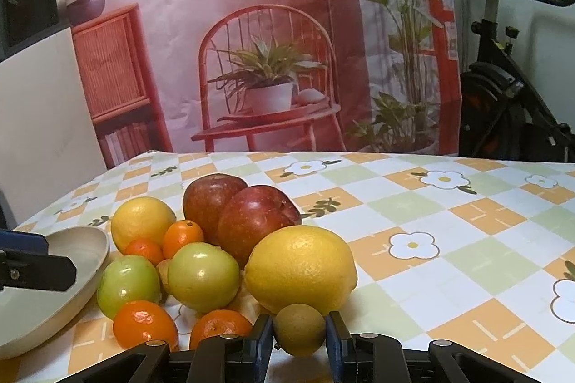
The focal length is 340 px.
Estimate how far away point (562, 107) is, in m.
0.95
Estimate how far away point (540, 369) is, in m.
0.13
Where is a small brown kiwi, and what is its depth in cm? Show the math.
Location: (298, 324)
Opposite edges: (299, 304), (299, 356)
Apparent span = 356 - 304 = 52 px
Actual span ~ 2.2 cm
Depth = focal length * actual span / apparent span = 340 * 2.2 / 52 = 14.4 cm
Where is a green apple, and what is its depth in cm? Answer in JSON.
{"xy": [129, 277], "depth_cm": 20.2}
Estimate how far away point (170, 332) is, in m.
0.18
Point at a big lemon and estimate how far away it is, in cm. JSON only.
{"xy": [305, 265], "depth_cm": 17.4}
